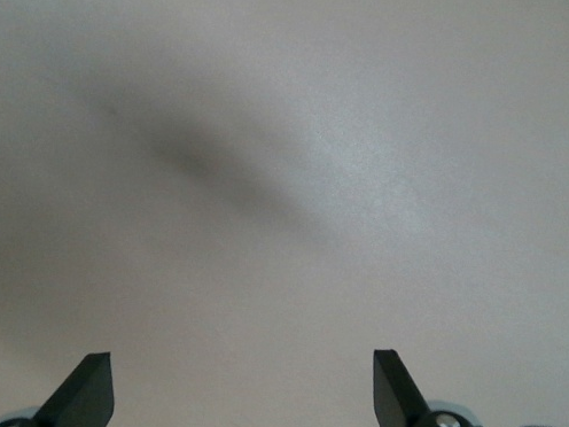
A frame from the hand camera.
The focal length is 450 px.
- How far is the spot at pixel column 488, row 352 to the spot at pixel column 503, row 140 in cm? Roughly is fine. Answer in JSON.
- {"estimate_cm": 18}
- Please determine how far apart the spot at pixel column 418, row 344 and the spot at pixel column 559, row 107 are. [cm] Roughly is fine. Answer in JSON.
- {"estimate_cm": 22}
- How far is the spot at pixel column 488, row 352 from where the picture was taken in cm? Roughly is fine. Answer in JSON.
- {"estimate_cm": 38}
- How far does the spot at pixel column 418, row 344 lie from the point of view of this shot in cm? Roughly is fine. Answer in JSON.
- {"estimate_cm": 37}
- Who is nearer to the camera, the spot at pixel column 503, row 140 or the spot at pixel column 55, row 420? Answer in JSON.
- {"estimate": "spot at pixel column 55, row 420"}
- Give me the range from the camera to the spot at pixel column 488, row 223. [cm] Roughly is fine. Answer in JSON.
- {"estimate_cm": 36}
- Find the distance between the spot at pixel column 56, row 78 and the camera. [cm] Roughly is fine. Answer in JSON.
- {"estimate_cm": 33}
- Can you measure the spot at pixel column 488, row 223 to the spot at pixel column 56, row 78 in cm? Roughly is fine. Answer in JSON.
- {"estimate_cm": 35}
